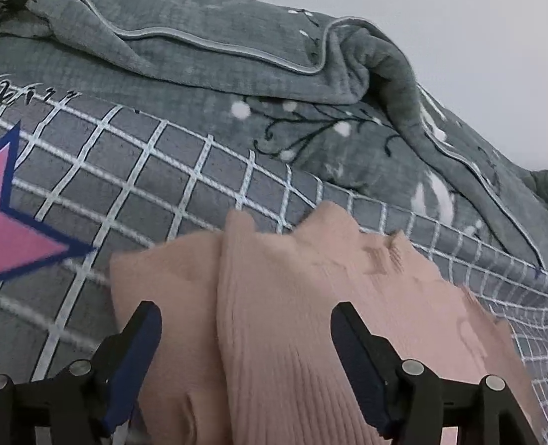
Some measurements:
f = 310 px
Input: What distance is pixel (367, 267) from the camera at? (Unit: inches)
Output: 10 in
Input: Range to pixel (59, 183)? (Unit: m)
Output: 0.17 m
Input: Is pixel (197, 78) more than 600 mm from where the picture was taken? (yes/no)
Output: No
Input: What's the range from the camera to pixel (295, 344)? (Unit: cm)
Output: 13 cm
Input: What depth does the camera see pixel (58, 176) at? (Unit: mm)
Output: 168 mm
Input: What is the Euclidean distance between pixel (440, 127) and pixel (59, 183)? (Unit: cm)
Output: 52 cm
